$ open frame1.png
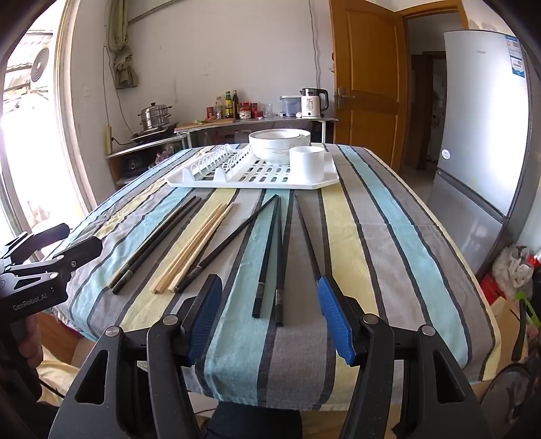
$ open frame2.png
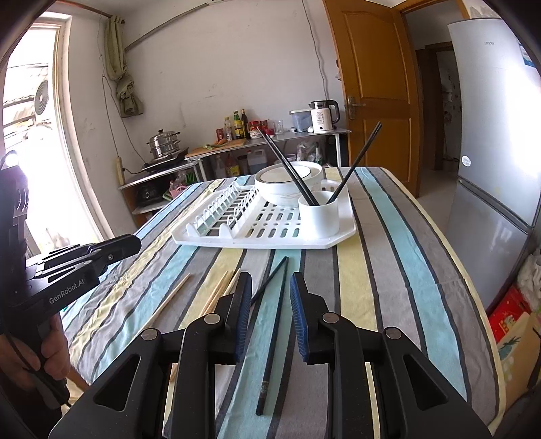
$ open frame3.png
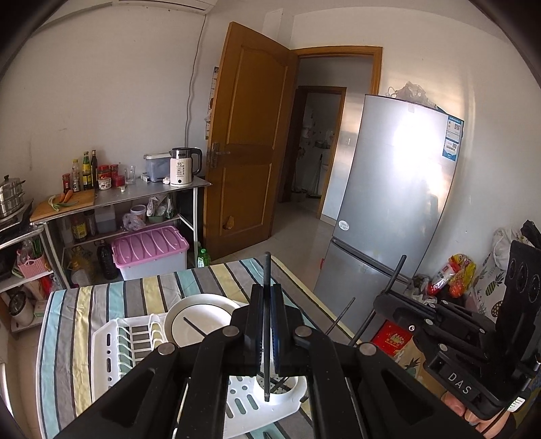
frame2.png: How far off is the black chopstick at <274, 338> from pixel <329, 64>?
Estimated: 80.4 in.
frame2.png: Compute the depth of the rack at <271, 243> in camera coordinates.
Maybe 14.0 in.
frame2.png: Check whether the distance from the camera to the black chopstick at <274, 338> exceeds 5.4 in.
Yes.
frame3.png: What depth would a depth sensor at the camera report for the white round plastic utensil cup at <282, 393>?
Roughly 9.9 in.
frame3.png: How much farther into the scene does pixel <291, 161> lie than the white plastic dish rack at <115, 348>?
Around 115.1 in deeper.
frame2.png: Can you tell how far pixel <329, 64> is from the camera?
Approximately 54.7 in.
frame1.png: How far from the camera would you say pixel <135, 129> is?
Somewhere near 61.6 in.
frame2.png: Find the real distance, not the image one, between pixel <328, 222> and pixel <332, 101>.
It comes to 50.4 in.
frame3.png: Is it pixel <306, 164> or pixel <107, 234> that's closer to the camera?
Pixel <107, 234> is in front.
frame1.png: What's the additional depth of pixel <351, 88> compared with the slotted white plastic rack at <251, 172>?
Pixel <351, 88> is farther by 32.7 in.
